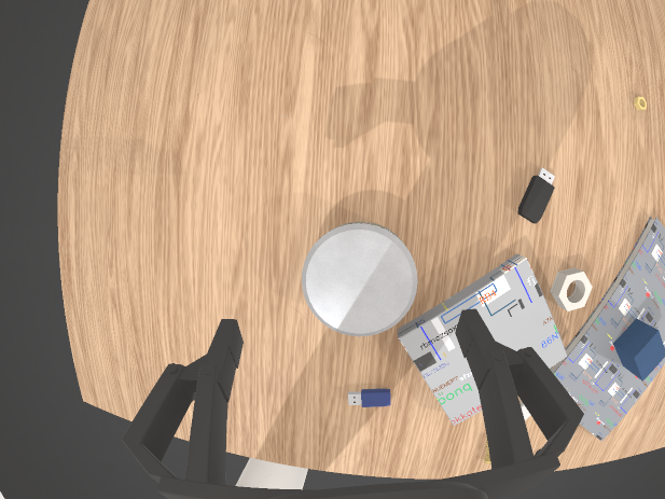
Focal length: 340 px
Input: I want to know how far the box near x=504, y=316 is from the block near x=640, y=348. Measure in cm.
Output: Roughly 14.7cm in a straight line.
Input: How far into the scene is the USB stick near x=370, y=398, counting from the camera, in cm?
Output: The depth is 27.9cm.
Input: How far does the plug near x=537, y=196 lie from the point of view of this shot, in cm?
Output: It's 23.9cm away.
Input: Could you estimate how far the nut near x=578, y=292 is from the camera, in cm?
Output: That's 24.6cm.
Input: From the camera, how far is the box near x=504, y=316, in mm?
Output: About 244mm.
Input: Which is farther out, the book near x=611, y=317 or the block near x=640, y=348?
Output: Looks like the book.
